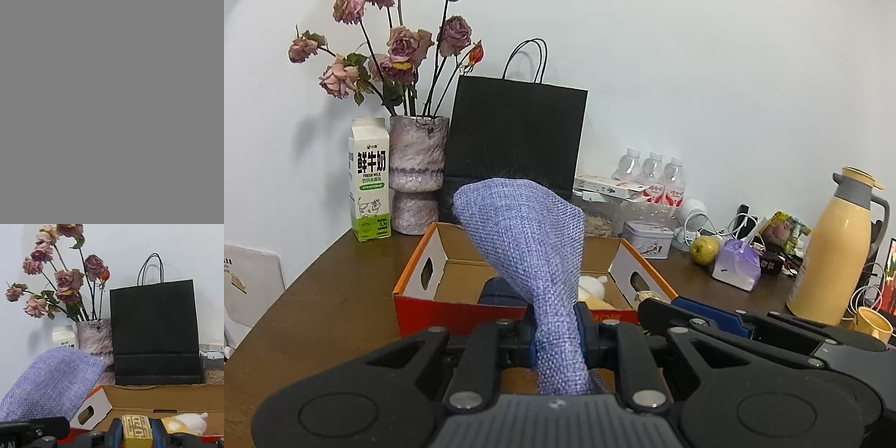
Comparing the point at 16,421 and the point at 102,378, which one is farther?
the point at 102,378

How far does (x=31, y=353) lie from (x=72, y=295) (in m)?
0.462

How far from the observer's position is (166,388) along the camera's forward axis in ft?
1.617

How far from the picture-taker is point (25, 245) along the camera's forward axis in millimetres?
918

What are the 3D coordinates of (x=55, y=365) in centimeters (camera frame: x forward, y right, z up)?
(19.9, -5.3, -2.6)

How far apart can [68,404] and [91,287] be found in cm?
49.3

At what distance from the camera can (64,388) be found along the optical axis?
18.8 centimetres

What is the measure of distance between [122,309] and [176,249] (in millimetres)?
274

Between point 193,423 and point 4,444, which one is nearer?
point 4,444

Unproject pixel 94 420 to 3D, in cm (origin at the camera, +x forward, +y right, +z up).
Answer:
(47.1, -4.3, -18.9)

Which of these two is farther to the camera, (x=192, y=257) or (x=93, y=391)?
(x=192, y=257)

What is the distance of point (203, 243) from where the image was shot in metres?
0.629

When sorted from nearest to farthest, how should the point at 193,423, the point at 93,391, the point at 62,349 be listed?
the point at 62,349, the point at 193,423, the point at 93,391

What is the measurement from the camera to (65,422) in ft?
0.542

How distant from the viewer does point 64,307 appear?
2.435 ft

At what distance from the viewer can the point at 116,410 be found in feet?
1.791

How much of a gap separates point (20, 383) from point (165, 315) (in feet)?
1.603

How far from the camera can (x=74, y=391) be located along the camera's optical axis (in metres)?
0.193

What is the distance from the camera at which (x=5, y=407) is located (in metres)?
0.143

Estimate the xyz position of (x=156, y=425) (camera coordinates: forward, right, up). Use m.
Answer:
(0.111, 0.024, -0.049)

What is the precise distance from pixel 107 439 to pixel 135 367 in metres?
0.555

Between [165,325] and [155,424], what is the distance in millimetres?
502

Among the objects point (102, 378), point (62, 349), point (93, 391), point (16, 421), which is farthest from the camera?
point (102, 378)
